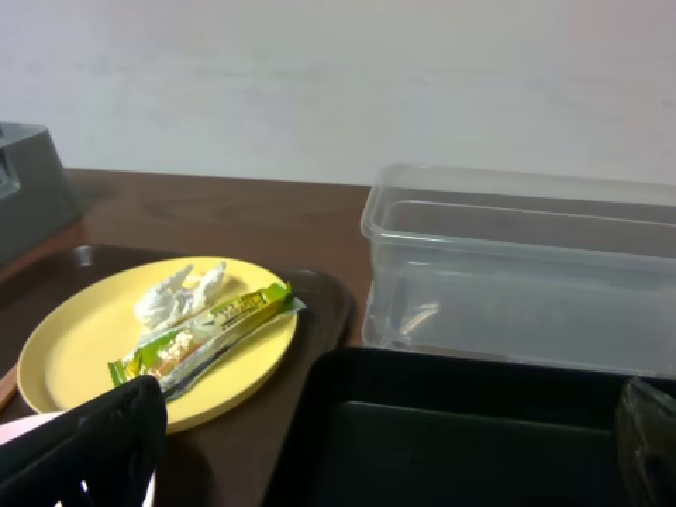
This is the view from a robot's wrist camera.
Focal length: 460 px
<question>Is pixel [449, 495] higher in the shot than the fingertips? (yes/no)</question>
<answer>no</answer>
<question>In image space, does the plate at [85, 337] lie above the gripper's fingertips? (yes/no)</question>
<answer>yes</answer>
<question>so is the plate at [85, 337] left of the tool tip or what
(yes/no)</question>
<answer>yes</answer>
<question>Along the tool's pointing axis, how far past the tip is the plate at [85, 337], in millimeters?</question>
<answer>211mm</answer>
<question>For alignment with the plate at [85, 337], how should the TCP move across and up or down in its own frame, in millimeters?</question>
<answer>226mm left and 130mm down</answer>
